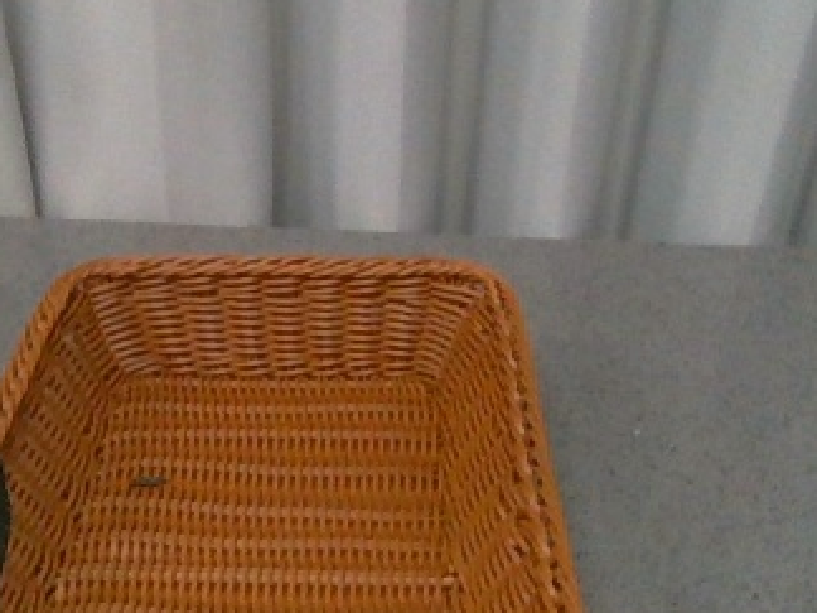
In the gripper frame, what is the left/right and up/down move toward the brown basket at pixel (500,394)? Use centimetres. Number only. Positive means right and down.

(7.4, 21.7)

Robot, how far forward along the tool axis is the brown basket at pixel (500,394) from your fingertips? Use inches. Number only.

11.4

